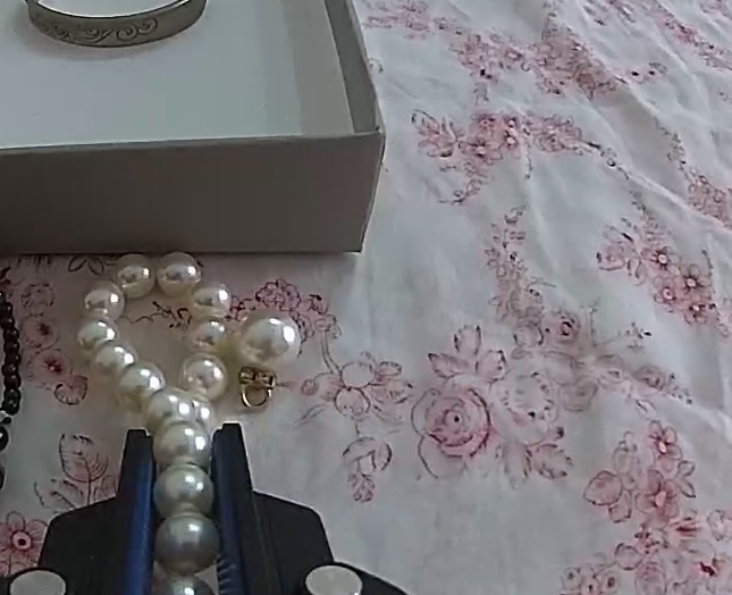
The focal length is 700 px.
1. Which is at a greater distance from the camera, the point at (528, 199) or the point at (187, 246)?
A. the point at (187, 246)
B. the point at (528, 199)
B
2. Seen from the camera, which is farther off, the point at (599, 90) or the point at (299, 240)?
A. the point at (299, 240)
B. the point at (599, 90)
B
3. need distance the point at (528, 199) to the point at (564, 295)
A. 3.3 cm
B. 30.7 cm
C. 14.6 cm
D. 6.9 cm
A
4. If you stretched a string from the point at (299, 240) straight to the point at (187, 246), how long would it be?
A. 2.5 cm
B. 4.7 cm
A
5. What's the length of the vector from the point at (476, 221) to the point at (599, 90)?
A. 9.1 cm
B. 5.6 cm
A
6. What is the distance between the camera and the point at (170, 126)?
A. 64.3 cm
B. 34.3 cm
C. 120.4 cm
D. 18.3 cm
D
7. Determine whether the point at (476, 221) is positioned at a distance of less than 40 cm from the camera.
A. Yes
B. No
A
